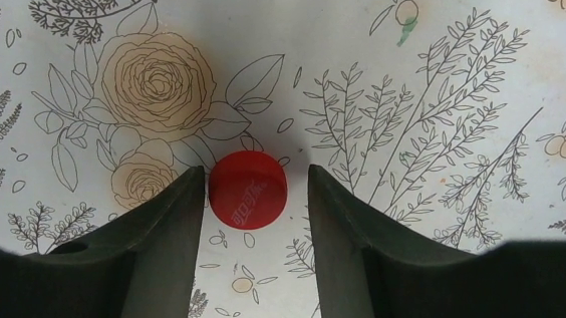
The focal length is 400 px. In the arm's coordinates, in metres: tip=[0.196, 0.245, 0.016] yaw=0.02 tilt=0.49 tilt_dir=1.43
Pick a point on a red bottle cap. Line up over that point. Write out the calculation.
Red bottle cap: at (249, 187)
Where the gripper would land: (255, 174)
Offset right in the image ≈ -0.003 m
Offset up in the image ≈ -0.001 m
Image right, in the arm's axes = (cos(yaw), sin(yaw)) = (cos(0.02), sin(0.02)) = (1.000, 0.020)
Image up, in the arm's axes = (-sin(yaw), cos(yaw)) = (-0.020, 1.000)
Move = offset right × image right + offset up × image up = -0.003 × (1.000, 0.020) + (-0.001) × (-0.020, 1.000) = (-0.003, -0.001) m
Goal = tip + move = (0.196, 0.245) + (-0.003, -0.001) = (0.193, 0.244) m
Length of the move = √((-0.003)² + (-0.001)²) = 0.003 m
Lined up already (within 0.02 m)? 0.003 < 0.02, so yes
